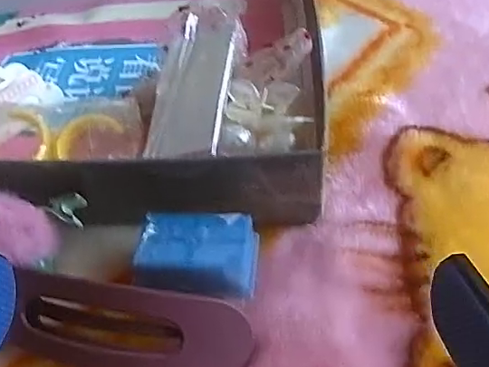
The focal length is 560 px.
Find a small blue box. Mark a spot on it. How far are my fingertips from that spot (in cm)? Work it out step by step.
Where the fingertips would meet: at (226, 263), depth ≈ 12.9 cm
Small blue box: at (184, 253), depth ≈ 19.4 cm
Forward = object depth - fingertip depth = 19.4 - 12.9 = 6.5 cm
Right of the fingertips ≈ -1.5 cm
Down from the fingertips ≈ 1.5 cm
Straight-line distance = √(forward² + right² + down²) = √(6.5² + (-1.5)² + 1.5²) = 6.8 cm
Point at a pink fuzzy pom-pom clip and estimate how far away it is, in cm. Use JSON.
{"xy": [3, 225], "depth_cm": 20.5}
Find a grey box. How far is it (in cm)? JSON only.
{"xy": [274, 188], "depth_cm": 21.8}
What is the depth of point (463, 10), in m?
0.36
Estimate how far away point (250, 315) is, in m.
0.19
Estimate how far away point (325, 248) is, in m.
0.21
